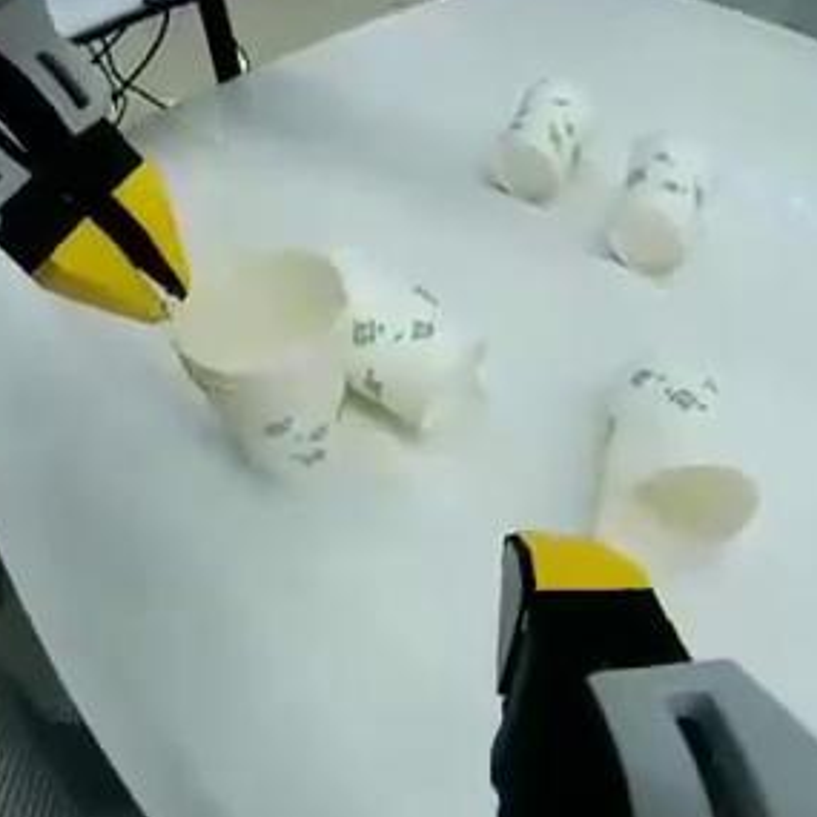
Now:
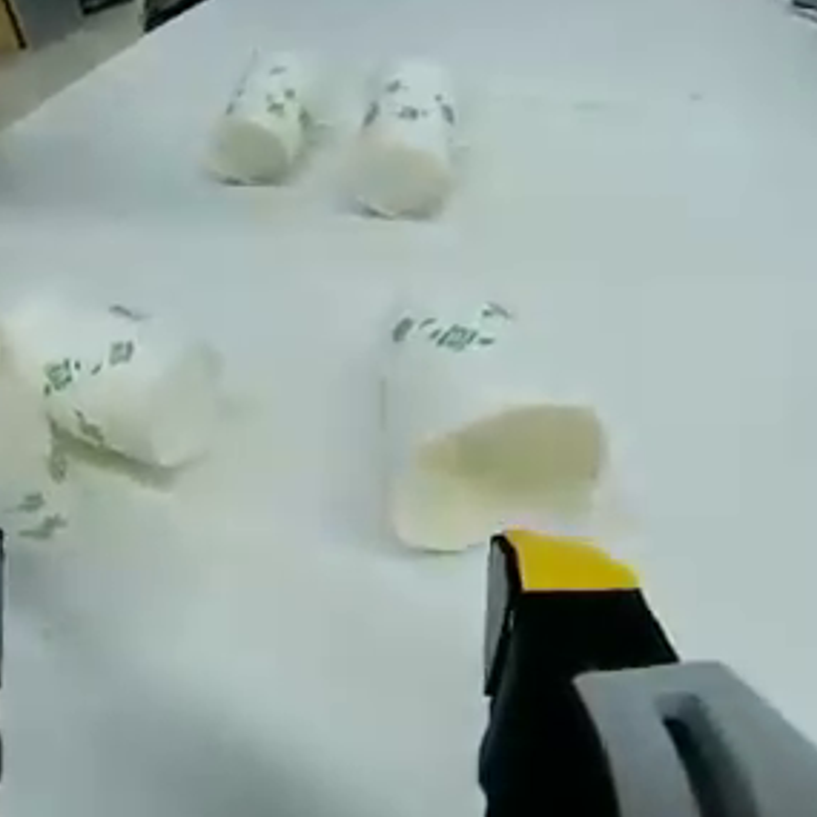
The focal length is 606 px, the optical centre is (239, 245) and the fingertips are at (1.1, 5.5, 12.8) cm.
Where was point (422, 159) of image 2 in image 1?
[673, 230]
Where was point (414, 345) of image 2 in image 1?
[648, 394]
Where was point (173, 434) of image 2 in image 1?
[438, 407]
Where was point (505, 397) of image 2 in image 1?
[708, 456]
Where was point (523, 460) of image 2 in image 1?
[700, 505]
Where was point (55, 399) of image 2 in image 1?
[355, 353]
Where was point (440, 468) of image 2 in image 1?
[647, 495]
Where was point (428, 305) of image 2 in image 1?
[664, 364]
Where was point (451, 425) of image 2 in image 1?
[663, 467]
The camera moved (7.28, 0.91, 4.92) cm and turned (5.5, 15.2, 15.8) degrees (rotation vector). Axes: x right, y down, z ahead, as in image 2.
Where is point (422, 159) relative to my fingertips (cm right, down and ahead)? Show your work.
Match in image 1: (673, 230)
Lens distortion: too large to triangulate
Depth ≈ 31.9 cm
Right of the camera ≈ 10.0 cm
Down from the camera ≈ -4.8 cm
Offset = (right, down, depth) − fingertips = (10.0, -4.8, 31.9) − (1.1, 5.5, 12.8) = (8.9, -10.3, 19.1) cm
Between the fingers? no
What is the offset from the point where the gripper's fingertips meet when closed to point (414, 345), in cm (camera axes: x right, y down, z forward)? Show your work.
Match in image 1: (648, 394)
Lens distortion: too large to triangulate
Depth ≈ 20.3 cm
Right of the camera ≈ 6.1 cm
Down from the camera ≈ 3.5 cm
Offset = (right, down, depth) − fingertips = (6.1, 3.5, 20.3) − (1.1, 5.5, 12.8) = (5.0, -2.0, 7.5) cm
Between the fingers? no
